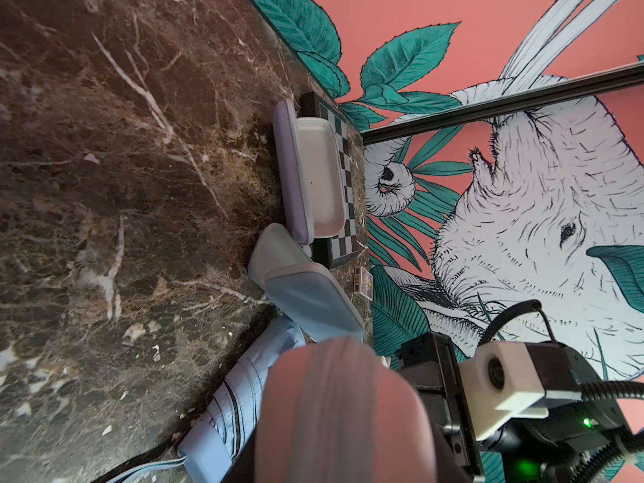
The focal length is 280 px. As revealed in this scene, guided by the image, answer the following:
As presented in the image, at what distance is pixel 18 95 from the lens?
0.175 metres

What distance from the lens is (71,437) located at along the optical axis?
0.622ft

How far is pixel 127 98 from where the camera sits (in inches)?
9.08

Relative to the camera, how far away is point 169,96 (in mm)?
264

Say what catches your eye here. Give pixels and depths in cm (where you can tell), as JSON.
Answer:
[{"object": "open blue sleeve", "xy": [312, 292], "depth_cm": 30.6}, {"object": "open lilac sleeve", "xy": [290, 170], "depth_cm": 35.5}, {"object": "blue umbrella", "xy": [238, 401]}]

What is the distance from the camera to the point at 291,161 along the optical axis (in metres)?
0.353

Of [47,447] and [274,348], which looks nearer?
[47,447]

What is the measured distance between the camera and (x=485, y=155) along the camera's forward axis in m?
0.734

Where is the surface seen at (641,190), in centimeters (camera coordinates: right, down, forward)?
(71.1, -10.6, 58.3)

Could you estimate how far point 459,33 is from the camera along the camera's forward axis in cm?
50.4

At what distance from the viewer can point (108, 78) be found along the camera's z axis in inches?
8.62

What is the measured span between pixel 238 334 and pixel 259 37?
371mm

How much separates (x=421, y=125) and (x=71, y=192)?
0.810 metres

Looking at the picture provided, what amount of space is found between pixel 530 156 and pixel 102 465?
2.961 feet

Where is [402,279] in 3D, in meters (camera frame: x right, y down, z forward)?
(0.237, 0.104, 0.813)

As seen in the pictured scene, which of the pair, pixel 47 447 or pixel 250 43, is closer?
pixel 47 447

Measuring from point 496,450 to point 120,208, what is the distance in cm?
36.6

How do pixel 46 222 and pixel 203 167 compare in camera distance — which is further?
pixel 203 167
